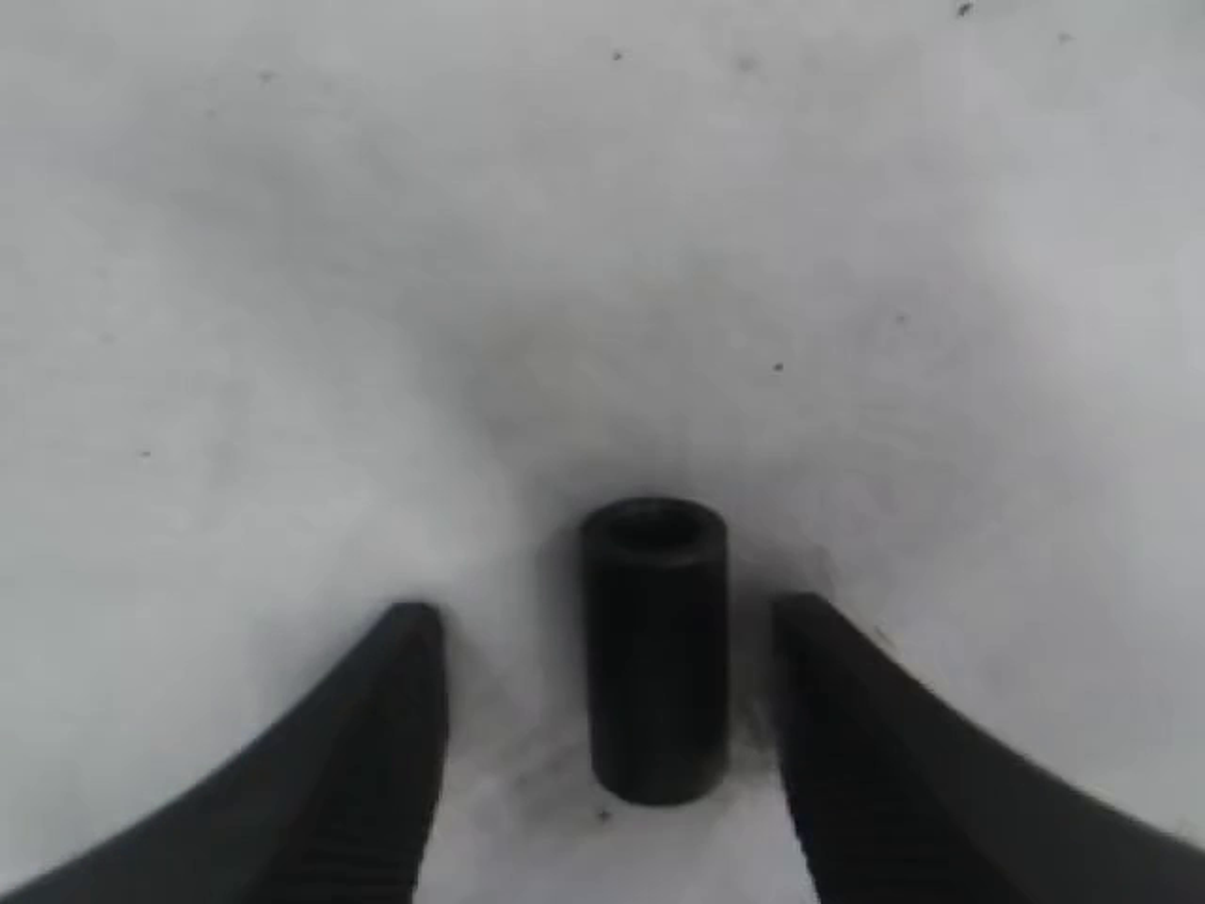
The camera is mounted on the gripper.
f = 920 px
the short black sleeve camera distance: 11.1 cm
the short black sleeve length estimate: 3.9 cm
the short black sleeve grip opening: 1.8 cm
